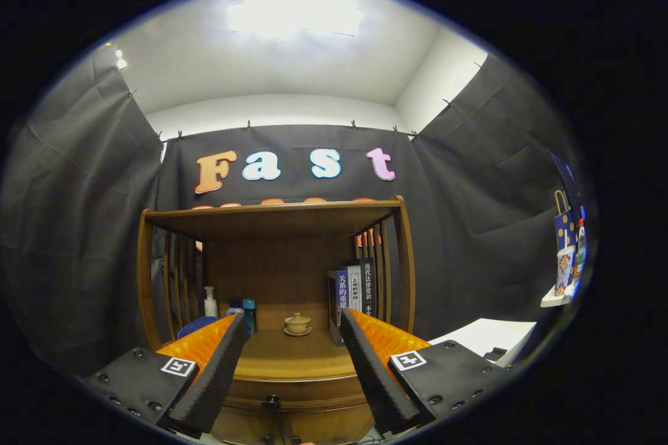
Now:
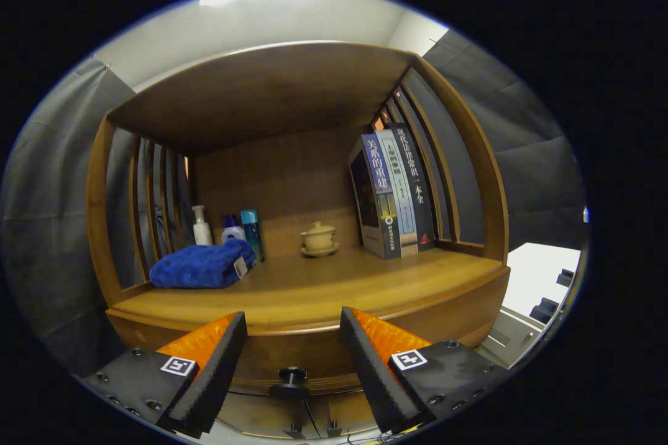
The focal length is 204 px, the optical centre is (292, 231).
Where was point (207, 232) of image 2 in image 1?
[215, 306]
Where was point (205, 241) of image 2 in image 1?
[213, 313]
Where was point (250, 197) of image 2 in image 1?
[250, 286]
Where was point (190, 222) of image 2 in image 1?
[202, 297]
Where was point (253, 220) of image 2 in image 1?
[251, 306]
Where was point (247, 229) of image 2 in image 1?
[246, 311]
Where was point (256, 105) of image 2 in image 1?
[266, 228]
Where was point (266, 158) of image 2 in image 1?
[266, 257]
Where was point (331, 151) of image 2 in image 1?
[317, 257]
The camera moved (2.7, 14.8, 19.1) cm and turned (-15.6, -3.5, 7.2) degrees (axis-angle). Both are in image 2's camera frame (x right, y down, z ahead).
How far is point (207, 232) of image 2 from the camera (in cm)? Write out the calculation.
Match in image 1: (215, 306)
Lens distortion: too large to triangulate
Depth ~ 51.3 cm
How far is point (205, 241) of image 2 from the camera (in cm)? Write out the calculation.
Match in image 1: (213, 313)
Lens distortion: too large to triangulate
Depth ~ 50.3 cm
